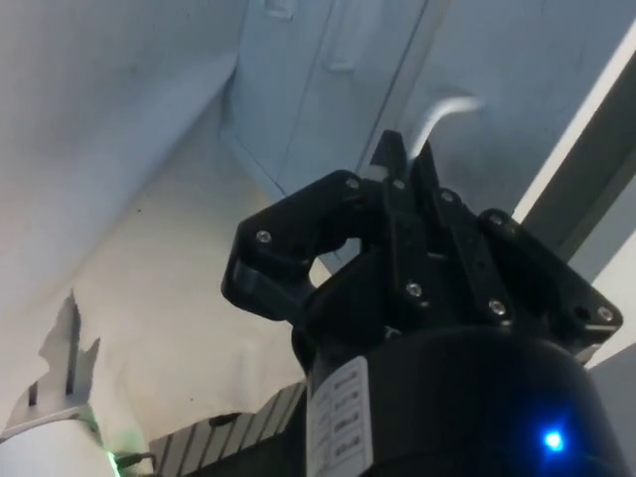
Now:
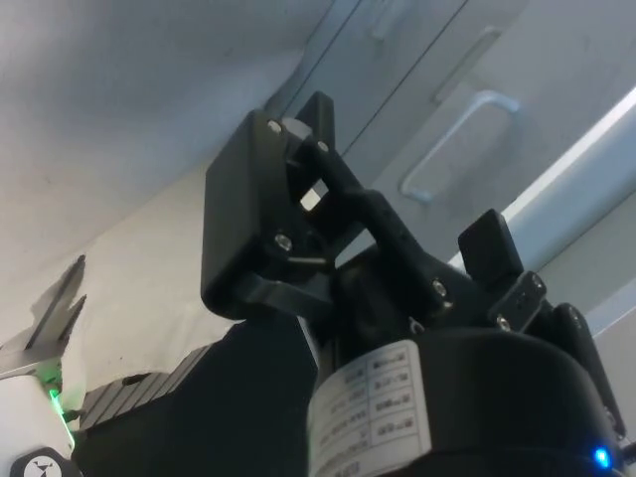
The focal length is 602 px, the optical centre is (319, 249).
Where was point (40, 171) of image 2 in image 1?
out of view
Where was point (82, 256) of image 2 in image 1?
[71, 297]
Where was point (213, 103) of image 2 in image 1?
[138, 123]
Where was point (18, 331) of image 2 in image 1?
[36, 378]
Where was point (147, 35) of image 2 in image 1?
[19, 64]
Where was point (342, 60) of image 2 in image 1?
[266, 49]
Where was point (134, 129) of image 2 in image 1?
[58, 163]
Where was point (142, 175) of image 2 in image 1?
[89, 209]
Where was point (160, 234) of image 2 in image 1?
[162, 268]
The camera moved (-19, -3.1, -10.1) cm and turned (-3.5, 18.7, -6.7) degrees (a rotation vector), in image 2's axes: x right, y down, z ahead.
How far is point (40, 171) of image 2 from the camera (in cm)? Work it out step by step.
In image 1: out of view, so can't triangulate
Estimated depth ≈ 46.0 cm
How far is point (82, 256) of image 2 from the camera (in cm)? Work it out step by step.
In image 1: (71, 297)
Lens distortion: small
Without the rotation = (71, 297) rotated by (3.5, -18.7, 6.7) degrees = (-208, 217)
Disparity in x = -208 - 82 = -290 px
Pixels from centre = -208 - 319 = -527 px
Depth = (focal length * move right - pixels from centre * move ahead) / disparity = (602 * (-19) - (-527) * (-10.1)) / (-290) = (-11438 - 5322.7) / (-290) = -16760.7 / (-290) = 57.8 cm
